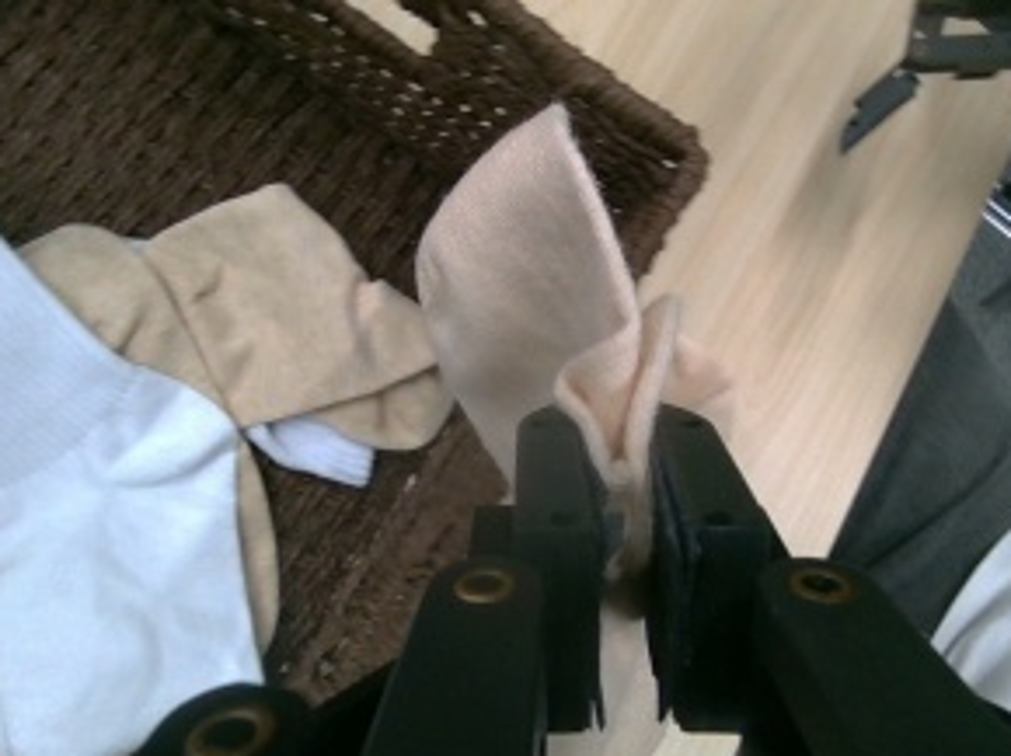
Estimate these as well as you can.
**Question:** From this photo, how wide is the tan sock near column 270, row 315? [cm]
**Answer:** Approximately 7.1 cm

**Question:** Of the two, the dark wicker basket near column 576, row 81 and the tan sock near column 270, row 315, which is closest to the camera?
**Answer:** The dark wicker basket

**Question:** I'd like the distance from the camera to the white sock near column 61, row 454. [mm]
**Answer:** Approximately 252 mm

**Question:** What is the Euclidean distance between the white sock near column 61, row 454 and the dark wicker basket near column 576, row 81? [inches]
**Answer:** Approximately 8.1 in

